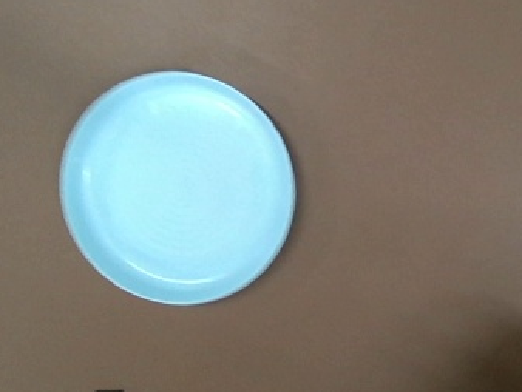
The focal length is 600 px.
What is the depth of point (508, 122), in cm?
48.3
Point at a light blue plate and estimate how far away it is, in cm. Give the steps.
Position in the image: (175, 168)
Endpoints: (61, 187), (294, 187)
Size in the image = 294 - 61 = 233 px
True size ~ 18.8 cm
Distance = focal length * true size / size in the image = 600 * 18.8 / 233 = 48.4 cm
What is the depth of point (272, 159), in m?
0.48
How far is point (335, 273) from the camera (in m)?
0.50
